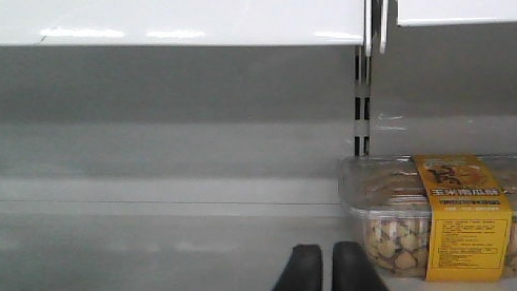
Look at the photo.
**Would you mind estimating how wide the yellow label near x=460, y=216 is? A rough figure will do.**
7 cm

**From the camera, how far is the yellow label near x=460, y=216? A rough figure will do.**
48 cm

